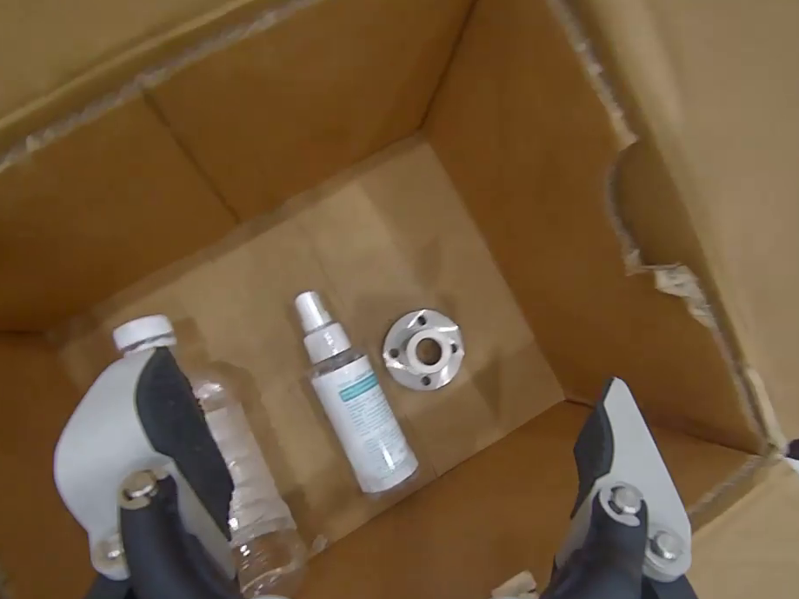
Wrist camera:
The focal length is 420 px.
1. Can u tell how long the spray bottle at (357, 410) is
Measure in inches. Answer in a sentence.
Along its longest axis, the spray bottle at (357, 410) measures 5.3 inches.
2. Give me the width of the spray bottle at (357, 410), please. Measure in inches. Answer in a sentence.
A gripper closing on the spray bottle at (357, 410) needs an opening of about 1.5 inches.
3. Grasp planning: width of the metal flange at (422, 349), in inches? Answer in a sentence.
The real-world width of the metal flange at (422, 349) is close to 2.2 inches.
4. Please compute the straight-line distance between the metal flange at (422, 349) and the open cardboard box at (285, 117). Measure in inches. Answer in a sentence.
Taking depth into account, the metal flange at (422, 349) and the open cardboard box at (285, 117) are 6.3 inches apart.
